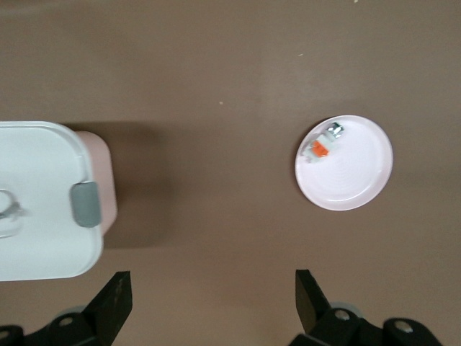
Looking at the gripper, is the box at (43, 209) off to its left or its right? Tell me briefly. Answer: Should be left.
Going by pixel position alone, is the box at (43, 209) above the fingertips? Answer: Yes.
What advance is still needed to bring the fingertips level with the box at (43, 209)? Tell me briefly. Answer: Looks like 23.6 cm.
